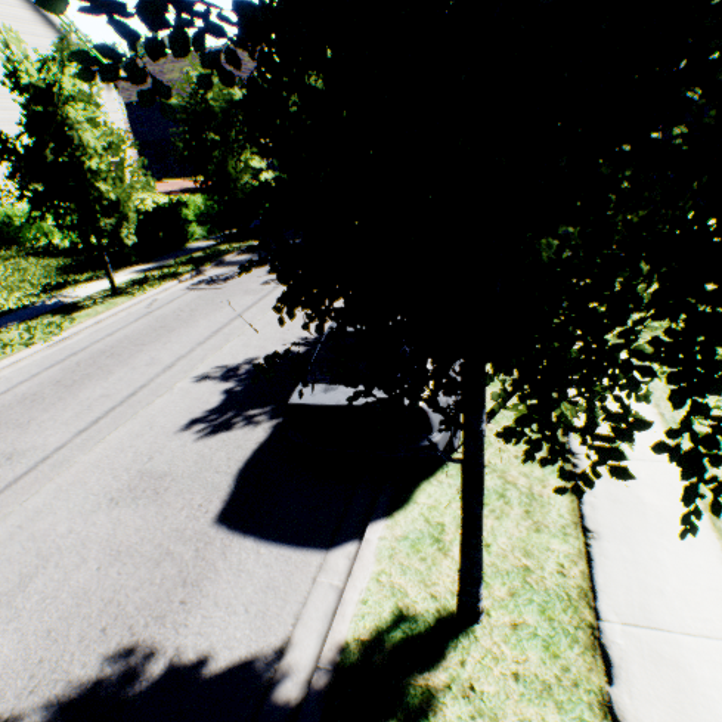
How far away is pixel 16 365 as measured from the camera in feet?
33.5

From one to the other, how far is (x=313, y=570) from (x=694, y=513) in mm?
3924

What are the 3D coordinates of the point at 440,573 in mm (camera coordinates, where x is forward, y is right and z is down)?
(4216, 735, 1948)

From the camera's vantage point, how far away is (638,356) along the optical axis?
1.46 metres

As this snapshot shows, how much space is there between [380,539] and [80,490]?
398 centimetres

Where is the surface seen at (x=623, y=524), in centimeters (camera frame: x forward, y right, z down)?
(452, 260, 162)

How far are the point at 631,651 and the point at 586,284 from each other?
3.28m

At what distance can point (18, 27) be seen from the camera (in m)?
25.3

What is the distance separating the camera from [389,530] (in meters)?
4.75

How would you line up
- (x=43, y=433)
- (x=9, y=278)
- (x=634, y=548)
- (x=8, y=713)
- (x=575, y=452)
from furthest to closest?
(x=9, y=278), (x=43, y=433), (x=575, y=452), (x=634, y=548), (x=8, y=713)

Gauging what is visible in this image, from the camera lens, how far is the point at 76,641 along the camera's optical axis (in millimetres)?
4085

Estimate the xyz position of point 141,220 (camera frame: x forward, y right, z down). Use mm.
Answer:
(18013, -8124, -5163)

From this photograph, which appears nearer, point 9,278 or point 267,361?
point 267,361

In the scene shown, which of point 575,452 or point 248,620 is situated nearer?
point 248,620

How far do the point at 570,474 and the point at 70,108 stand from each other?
14.0 meters

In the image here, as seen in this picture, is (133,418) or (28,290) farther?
(28,290)

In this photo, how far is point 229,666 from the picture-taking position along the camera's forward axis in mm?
3747

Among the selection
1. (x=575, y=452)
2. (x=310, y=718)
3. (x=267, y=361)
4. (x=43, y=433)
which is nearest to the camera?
(x=267, y=361)

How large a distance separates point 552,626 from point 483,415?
2031mm

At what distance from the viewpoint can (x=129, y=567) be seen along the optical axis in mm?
4785

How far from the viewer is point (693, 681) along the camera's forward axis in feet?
10.4

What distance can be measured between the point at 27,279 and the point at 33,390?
951cm

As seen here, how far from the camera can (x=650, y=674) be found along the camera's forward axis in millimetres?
3256
